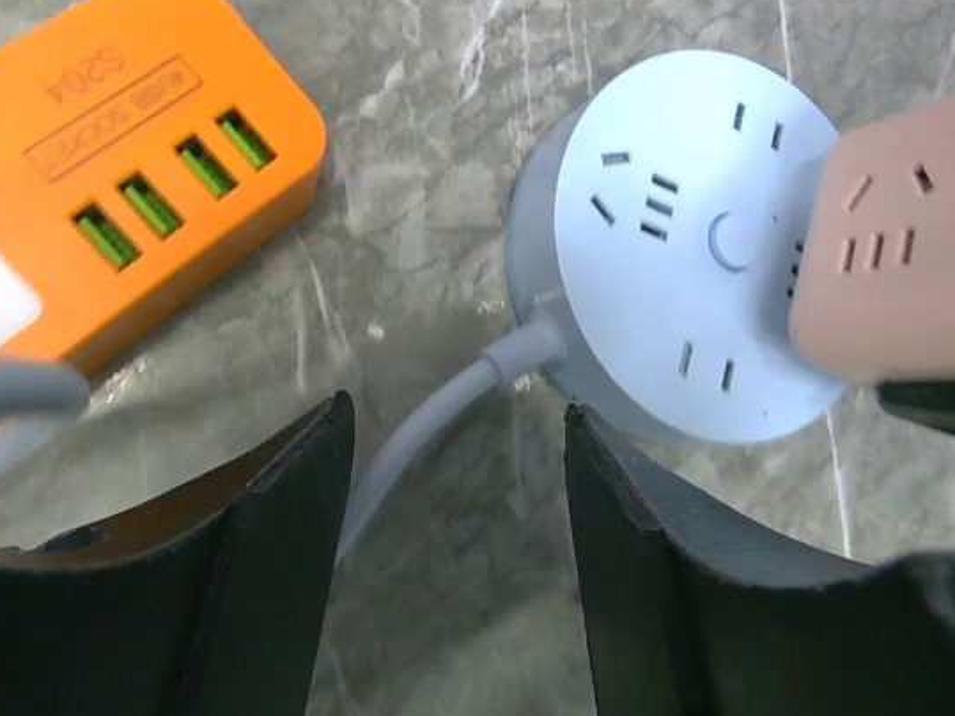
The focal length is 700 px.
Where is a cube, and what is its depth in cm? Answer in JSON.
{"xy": [948, 233], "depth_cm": 12.4}
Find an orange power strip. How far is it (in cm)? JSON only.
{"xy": [116, 135], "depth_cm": 12.5}
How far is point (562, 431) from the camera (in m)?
0.183
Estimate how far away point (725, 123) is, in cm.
17.5
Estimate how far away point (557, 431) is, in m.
0.183
